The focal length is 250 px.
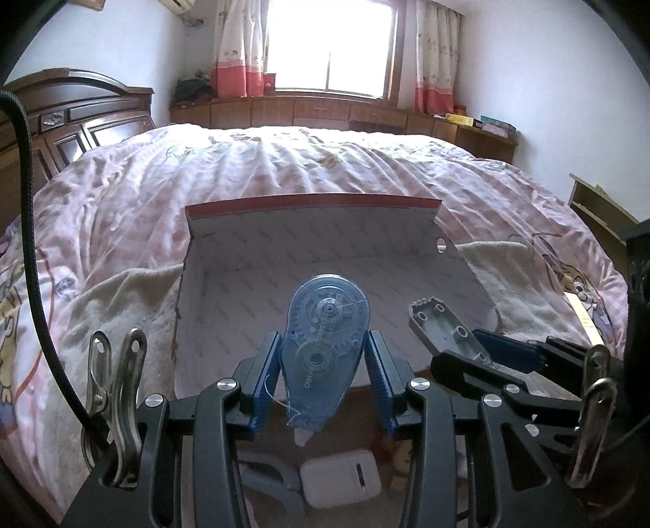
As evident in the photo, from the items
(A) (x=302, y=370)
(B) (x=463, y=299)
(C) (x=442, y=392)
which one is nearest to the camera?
(C) (x=442, y=392)

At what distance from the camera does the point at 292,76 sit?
6.828 ft

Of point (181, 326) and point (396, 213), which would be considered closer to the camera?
point (181, 326)

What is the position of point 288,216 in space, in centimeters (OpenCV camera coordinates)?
(-3.6, -5.6, 24.1)

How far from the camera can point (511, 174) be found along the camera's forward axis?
0.700 m

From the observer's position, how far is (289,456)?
14.5 cm

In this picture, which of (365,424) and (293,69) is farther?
(293,69)

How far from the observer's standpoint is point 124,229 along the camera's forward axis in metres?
0.316

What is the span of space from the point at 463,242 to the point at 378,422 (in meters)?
0.317

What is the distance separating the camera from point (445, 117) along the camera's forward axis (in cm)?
208.2

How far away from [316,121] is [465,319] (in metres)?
2.295

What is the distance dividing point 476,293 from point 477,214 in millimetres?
263

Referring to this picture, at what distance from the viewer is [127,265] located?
266 mm

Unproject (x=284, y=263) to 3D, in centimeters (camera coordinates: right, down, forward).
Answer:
(-4.7, -1.1, 28.3)

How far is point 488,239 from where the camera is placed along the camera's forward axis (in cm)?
37.5

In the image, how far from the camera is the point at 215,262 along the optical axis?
256 mm
